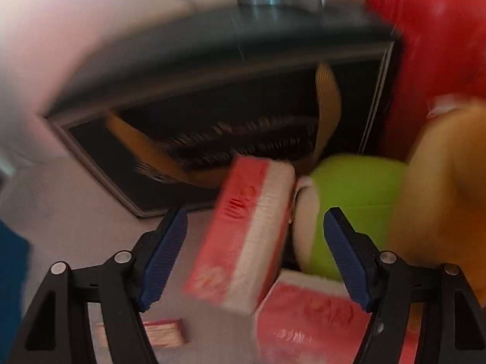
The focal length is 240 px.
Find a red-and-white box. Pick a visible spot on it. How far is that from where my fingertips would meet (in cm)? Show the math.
Where the fingertips would meet: at (252, 209), depth ≈ 13.1 cm
Red-and-white box: at (250, 234), depth ≈ 15.3 cm
Ahead = object depth - fingertip depth = 15.3 - 13.1 = 2.2 cm
Right of the fingertips ≈ -0.1 cm
Down from the fingertips ≈ 2.4 cm
Distance = √(ahead² + right² + down²) = √(2.2² + (-0.1)² + 2.4²) = 3.3 cm
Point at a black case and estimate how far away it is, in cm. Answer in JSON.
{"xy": [215, 60], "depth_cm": 13.8}
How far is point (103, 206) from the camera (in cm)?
27.7
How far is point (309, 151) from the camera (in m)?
0.21
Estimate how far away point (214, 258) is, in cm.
14.5
